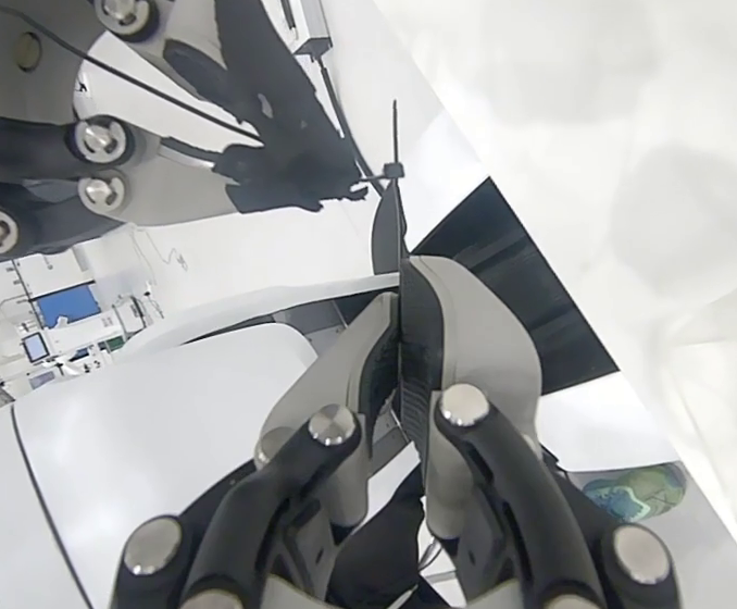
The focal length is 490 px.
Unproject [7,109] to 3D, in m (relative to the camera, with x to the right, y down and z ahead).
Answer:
(-0.079, -0.043, 0.110)

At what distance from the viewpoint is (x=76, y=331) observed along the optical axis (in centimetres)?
466.2

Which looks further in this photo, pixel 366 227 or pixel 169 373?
pixel 366 227

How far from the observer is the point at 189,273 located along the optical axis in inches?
131.08

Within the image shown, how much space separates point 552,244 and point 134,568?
23.0 centimetres

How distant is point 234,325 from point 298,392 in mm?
337

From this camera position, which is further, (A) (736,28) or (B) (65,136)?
(A) (736,28)

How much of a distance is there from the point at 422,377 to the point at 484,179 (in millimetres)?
611

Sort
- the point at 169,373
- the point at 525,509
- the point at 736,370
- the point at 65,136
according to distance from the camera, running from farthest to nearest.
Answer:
the point at 169,373
the point at 736,370
the point at 65,136
the point at 525,509

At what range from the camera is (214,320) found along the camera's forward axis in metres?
0.408

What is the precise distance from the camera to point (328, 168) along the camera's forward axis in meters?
0.100

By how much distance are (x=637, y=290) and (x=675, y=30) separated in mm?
110

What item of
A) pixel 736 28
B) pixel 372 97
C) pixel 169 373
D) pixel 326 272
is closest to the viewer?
pixel 736 28

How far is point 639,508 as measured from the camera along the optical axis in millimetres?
1003

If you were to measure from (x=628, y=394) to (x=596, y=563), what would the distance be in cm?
62.0

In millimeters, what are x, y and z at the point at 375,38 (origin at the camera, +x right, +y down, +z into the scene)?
(22, -683, 1211)

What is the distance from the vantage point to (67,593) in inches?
12.05

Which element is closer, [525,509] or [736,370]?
[525,509]

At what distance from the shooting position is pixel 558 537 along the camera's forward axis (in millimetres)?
68

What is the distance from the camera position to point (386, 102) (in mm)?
1254

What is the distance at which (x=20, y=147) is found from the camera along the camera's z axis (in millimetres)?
95

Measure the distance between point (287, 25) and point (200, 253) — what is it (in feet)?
6.066

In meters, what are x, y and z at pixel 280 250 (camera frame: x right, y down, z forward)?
(-0.357, -0.231, 2.051)
